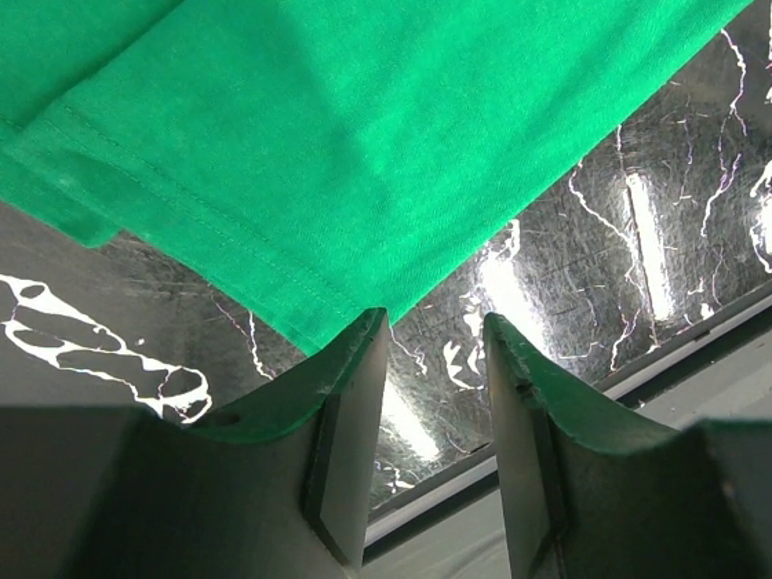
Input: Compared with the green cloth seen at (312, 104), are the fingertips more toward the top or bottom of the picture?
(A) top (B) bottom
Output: B
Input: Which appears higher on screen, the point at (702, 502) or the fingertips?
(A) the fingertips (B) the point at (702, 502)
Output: A
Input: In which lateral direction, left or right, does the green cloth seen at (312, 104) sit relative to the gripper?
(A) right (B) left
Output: B
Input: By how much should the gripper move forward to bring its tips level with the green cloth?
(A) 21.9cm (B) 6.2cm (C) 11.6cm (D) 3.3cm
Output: B
